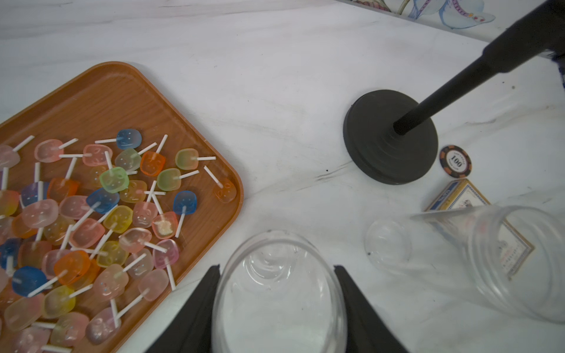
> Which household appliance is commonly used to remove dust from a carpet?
A vacuum cleaner
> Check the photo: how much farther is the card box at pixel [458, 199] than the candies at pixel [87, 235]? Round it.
approximately 4 centimetres
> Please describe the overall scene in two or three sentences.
The scene is viewed from above a pale surface with faint marble-like veining. A brown tray filled with lollipops of many colours lies on the left, while a black stand, a small round chip, a small flat box and a clear container are on the right. Another clear, rounded object is visible at the bottom centre, between dark gripper parts.
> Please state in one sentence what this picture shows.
The picture shows a pale, marble-patterned surface holding a brown tray of colourful lollipops, a black stand with a round base, and clear containers.
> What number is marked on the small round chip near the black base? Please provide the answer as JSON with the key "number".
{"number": 100}
